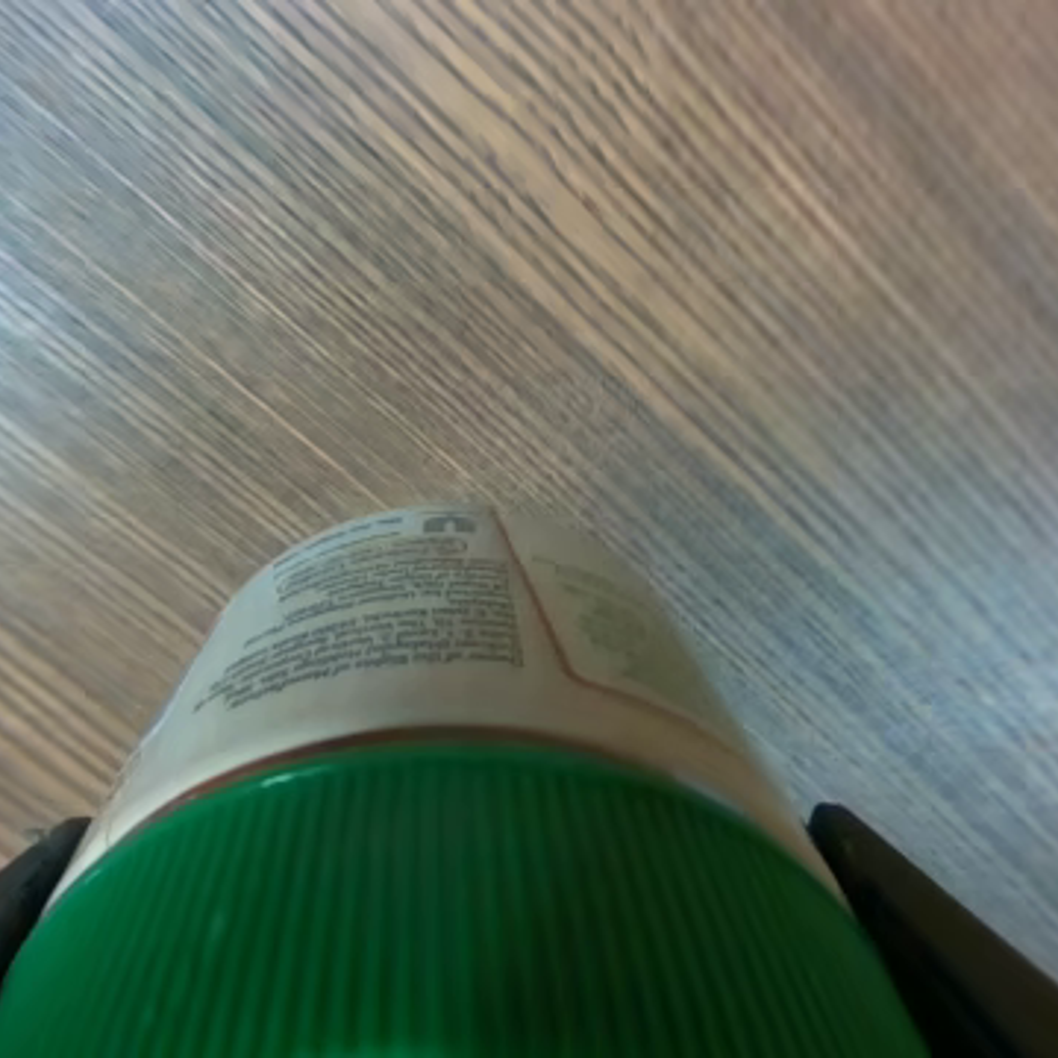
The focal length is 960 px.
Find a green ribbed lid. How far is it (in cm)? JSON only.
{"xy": [424, 897], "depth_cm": 5.8}
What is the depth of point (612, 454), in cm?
16.9
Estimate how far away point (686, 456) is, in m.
0.17
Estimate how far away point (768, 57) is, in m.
0.14
